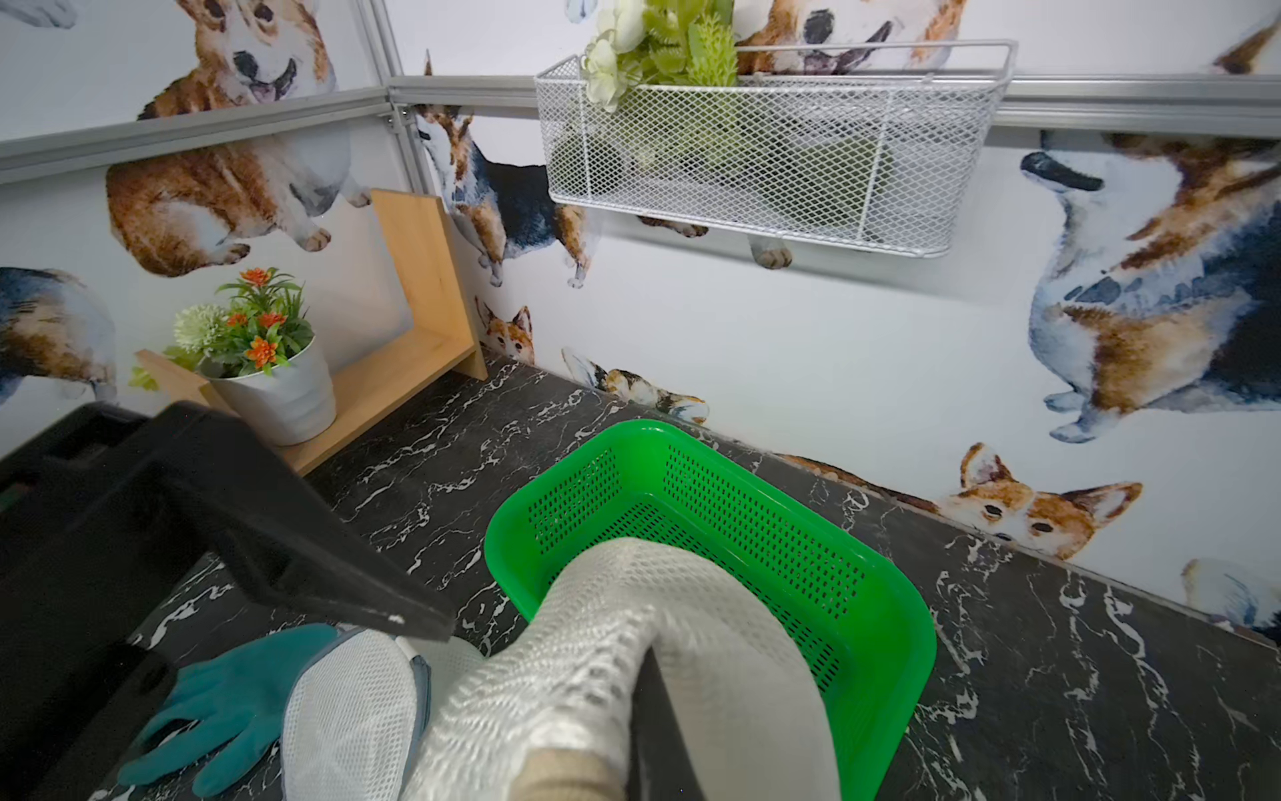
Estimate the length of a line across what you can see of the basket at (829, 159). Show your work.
Physical span ≈ 38.0 cm
Edges: (546, 156), (981, 148)
Apparent span = sqrt((981 - 546)^2 + (156 - 148)^2) = 435 px
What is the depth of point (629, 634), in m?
0.08
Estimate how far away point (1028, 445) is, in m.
0.50
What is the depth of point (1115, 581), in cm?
51.7
